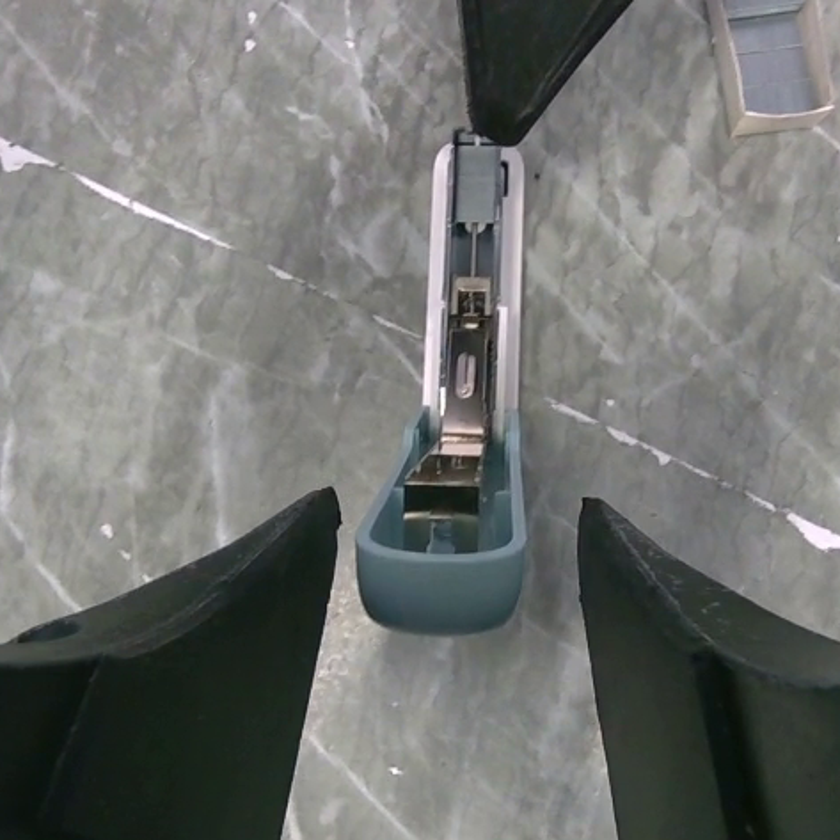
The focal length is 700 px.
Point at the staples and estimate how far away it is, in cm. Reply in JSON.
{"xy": [771, 61], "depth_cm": 23.2}
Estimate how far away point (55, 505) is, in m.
0.225
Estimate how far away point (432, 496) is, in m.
0.136
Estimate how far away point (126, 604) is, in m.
0.087
